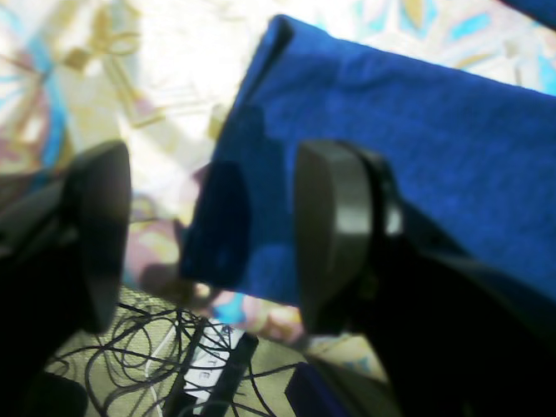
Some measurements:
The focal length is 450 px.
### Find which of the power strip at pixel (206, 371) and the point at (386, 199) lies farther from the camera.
power strip at pixel (206, 371)

